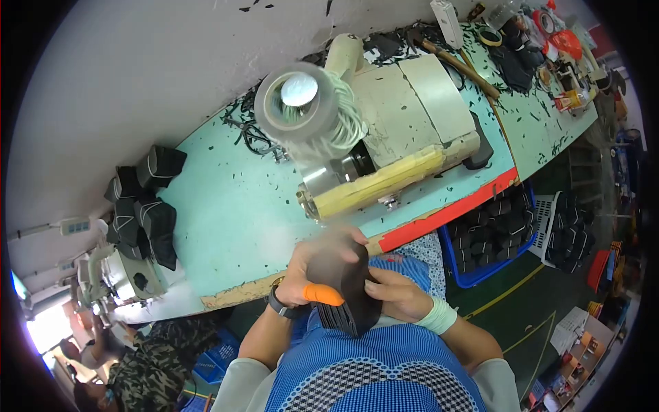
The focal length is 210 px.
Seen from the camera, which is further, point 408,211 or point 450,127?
point 408,211

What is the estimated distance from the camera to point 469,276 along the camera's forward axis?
98.9 cm

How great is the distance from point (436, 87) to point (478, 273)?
112.1 cm

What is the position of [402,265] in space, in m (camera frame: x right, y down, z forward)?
(0.157, 0.129, 0.427)

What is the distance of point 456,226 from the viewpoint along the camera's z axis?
3.162 feet

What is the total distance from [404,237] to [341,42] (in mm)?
431

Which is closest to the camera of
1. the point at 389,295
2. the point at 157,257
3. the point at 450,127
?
the point at 389,295

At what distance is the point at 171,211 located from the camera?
0.53 m

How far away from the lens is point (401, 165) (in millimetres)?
334

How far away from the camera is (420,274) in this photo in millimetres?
405

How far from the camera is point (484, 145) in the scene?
1.274ft

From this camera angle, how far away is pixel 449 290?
118.7cm

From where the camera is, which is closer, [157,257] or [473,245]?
[157,257]

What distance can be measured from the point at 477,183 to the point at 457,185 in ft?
0.22

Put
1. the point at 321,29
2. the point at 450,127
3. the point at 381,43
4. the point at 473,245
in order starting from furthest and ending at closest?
the point at 473,245 > the point at 381,43 > the point at 321,29 > the point at 450,127

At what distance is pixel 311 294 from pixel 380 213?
1.058ft

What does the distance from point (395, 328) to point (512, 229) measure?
3.425 ft

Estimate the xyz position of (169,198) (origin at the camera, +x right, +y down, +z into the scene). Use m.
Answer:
(-0.545, -0.024, 0.560)

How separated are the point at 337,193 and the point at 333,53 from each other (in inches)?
8.68

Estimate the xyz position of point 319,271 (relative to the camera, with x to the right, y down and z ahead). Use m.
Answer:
(-0.012, 0.073, 0.226)

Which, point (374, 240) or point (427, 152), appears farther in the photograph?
point (374, 240)

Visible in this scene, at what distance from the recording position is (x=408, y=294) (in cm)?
23.5

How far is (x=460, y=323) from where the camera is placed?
24.9 centimetres
